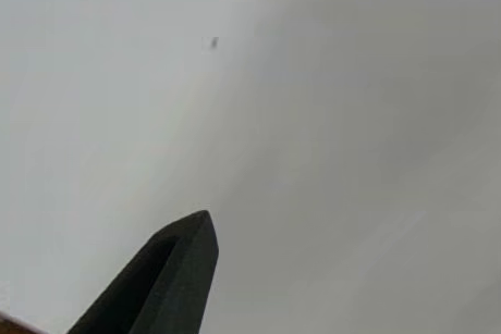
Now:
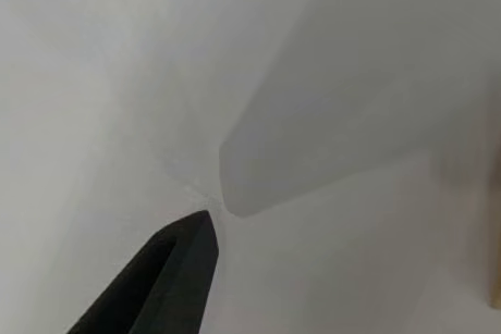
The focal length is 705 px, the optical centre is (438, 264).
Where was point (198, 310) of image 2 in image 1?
on the gripper
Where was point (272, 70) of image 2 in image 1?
out of view
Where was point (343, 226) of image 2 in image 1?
out of view
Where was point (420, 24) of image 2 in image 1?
out of view
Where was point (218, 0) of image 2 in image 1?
out of view
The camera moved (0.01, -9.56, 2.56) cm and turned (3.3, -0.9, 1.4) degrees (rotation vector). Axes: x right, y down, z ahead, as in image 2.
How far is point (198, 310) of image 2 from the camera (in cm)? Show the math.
Match in image 1: it moves with the camera, so can't triangulate
Depth: about 11.4 cm
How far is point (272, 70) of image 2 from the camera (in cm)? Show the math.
Match in image 1: out of view, so can't triangulate
Depth: about 11.8 cm
